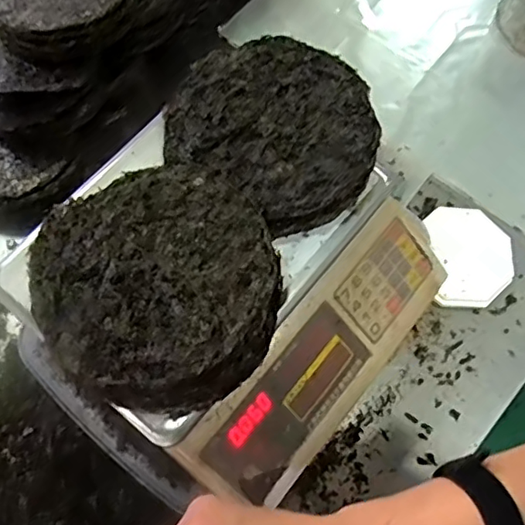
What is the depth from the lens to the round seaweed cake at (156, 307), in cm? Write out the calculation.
Edge pixels: (28, 284), (282, 284)
True span across the view ≈ 21.3 cm
Apparent span = 282 - 28 = 254 px
Focal length ≈ 580 px
Depth = focal length · true span / apparent span = 580 · 21.3 / 254 = 48.6 cm
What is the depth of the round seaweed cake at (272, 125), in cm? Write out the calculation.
Edge pixels: (192, 64), (366, 186)
True span across the view ≈ 20.3 cm
Apparent span = √((366 - 192)² + (186 - 64)²) = 213 px
Depth = focal length · true span / apparent span = 580 · 20.3 / 213 = 55.3 cm
